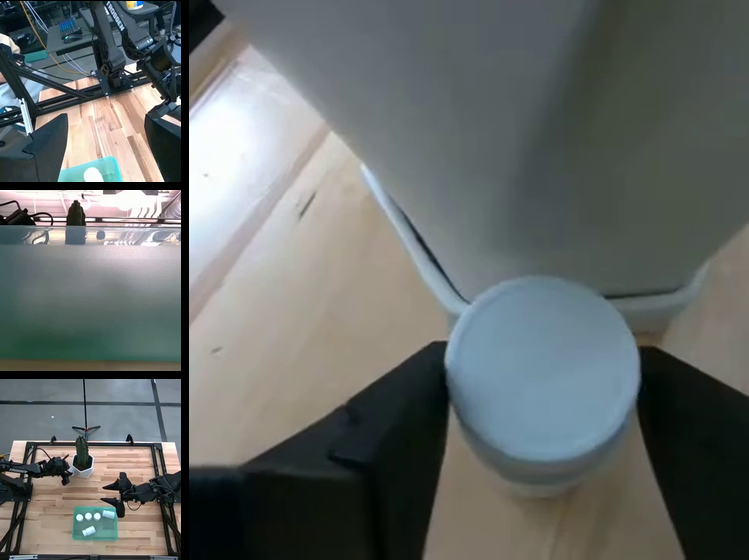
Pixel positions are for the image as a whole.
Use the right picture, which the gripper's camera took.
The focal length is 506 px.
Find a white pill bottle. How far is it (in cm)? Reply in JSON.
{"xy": [544, 386], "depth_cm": 9.0}
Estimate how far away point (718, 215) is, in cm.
10.8
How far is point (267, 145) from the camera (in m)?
0.216
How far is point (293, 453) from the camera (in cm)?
6.0
